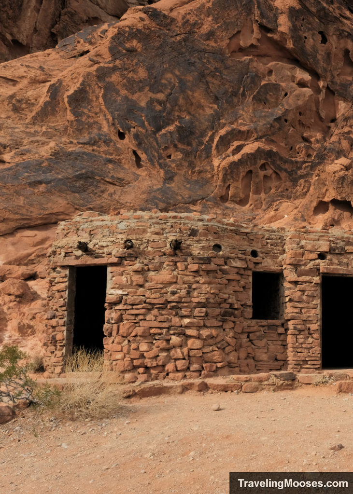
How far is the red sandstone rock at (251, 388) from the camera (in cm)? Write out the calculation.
Endpoints: (241, 388), (259, 388)
Real size ≈ 32.0 cm
Apparent size = 259 − 241 = 18 px
Focal length ≈ 480 px
Depth = focal length × real size / apparent size = 480 × 32.0 / 18 = 853.3 cm
